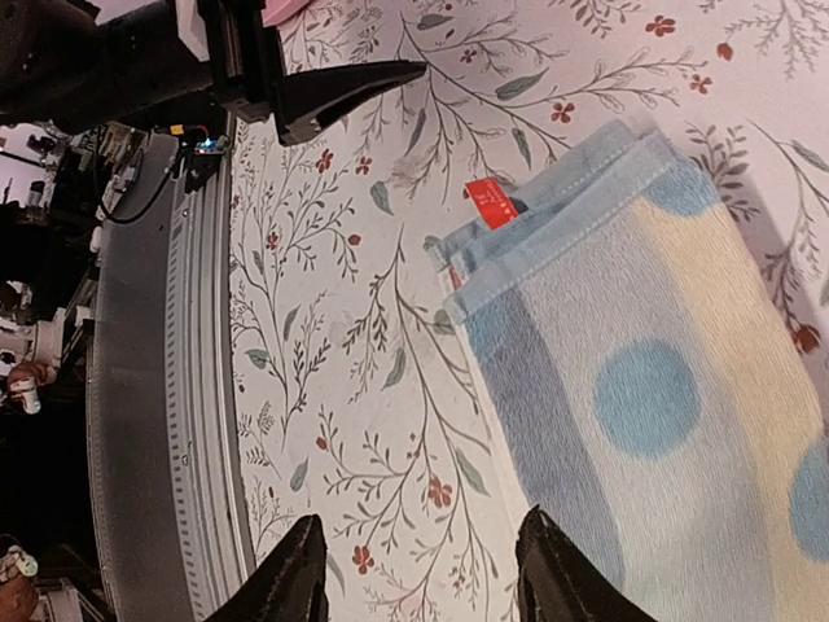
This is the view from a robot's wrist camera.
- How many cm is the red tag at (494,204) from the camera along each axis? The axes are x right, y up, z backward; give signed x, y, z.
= (3.6, 4.9, -20.2)
